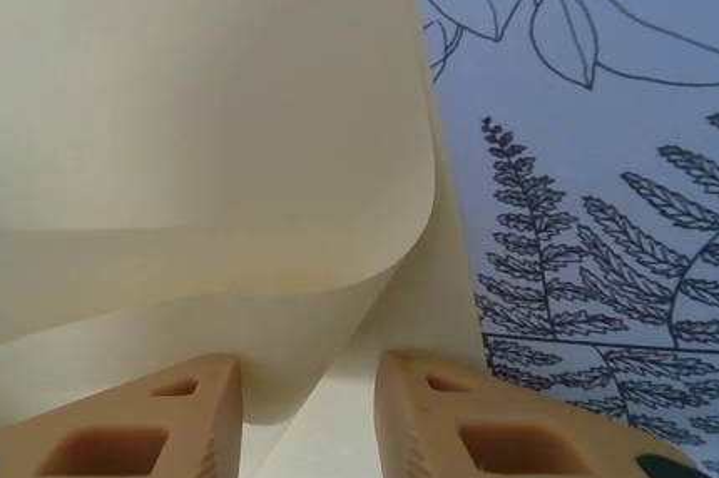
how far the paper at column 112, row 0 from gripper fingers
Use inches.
2.4 inches.
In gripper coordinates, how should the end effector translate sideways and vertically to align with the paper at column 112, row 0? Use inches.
Left: 1.1 inches / up: 2.0 inches.
